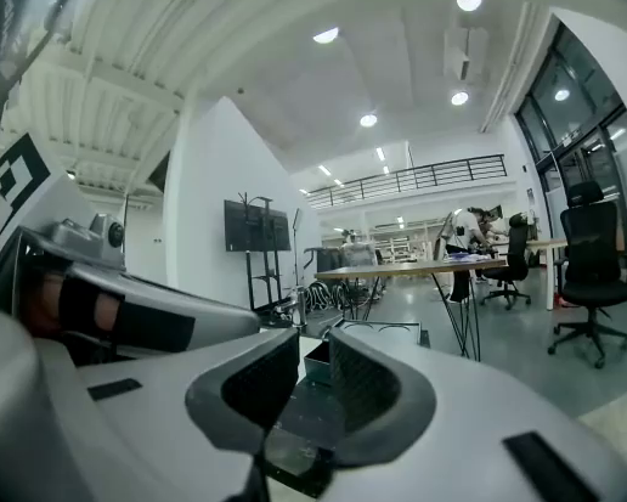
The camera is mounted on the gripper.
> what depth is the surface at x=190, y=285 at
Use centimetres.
Somewhere near 111.9 cm.
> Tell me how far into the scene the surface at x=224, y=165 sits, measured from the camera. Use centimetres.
It's 231.7 cm away.
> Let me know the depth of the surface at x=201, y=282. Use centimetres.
It's roughly 119.9 cm from the lens.
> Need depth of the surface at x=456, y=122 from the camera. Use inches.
Around 172.8 in.
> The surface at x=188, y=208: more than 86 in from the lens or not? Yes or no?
No
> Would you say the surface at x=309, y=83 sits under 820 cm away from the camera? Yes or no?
Yes
